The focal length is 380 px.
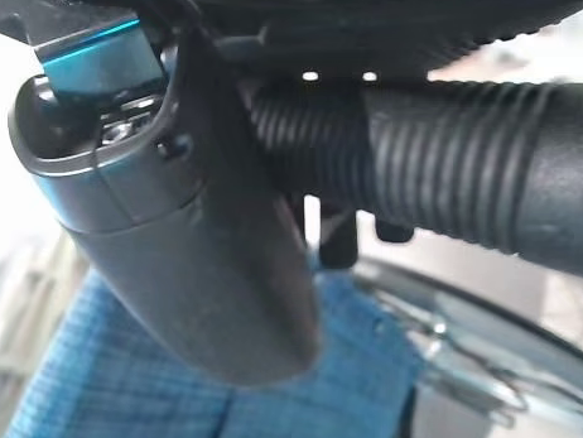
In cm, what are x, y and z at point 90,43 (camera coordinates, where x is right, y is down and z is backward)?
(-2.6, -2.3, -4.8)

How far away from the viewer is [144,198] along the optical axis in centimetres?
5.3

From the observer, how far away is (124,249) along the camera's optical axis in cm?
5.8

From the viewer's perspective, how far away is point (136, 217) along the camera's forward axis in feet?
0.178

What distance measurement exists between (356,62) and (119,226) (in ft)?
0.157

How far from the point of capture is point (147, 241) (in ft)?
0.188

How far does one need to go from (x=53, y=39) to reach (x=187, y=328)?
0.164ft

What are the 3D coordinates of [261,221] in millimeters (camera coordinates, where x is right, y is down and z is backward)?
(-5, 0, -66)

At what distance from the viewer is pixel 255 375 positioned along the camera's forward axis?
84mm

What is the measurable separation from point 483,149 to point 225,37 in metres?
0.045

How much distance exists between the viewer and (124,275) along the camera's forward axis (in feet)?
0.200

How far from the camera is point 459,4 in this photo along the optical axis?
5.2 cm

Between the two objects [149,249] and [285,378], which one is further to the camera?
[285,378]

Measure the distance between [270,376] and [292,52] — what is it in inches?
2.64

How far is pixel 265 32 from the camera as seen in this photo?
0.060 metres

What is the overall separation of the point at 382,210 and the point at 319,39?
1.19 inches

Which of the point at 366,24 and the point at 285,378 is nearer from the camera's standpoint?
the point at 366,24

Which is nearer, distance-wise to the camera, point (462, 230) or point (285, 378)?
point (462, 230)

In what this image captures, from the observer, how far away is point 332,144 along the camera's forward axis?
64 mm

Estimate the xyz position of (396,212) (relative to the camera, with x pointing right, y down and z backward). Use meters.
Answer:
(0.017, -0.001, -0.064)

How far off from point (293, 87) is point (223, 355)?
0.054 m
